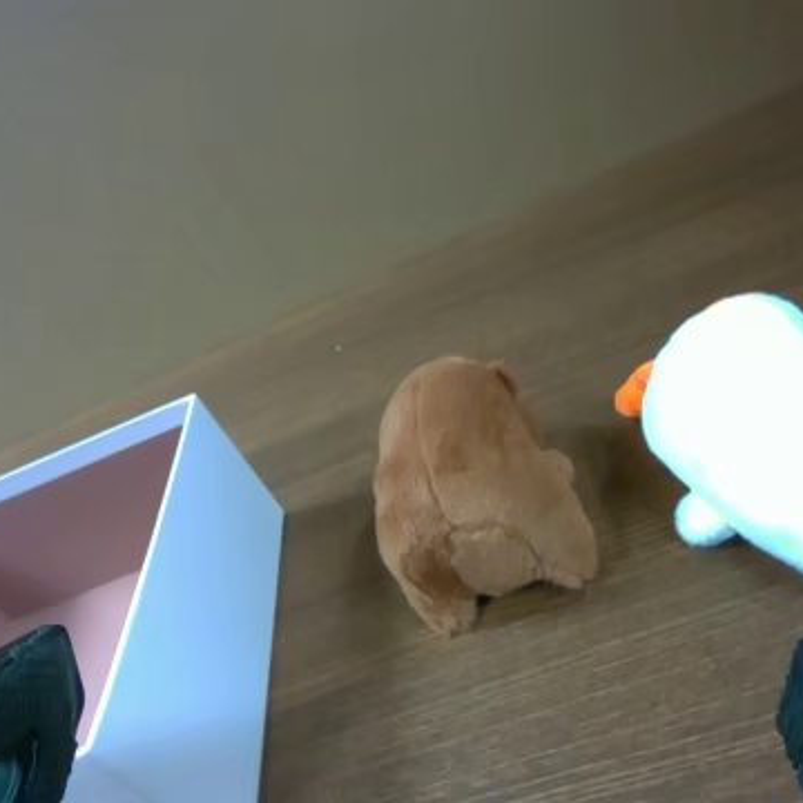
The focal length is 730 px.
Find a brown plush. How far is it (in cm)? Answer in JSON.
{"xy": [482, 523], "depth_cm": 26.0}
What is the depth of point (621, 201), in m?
0.543
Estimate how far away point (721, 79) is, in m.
0.581
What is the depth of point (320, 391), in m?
0.495
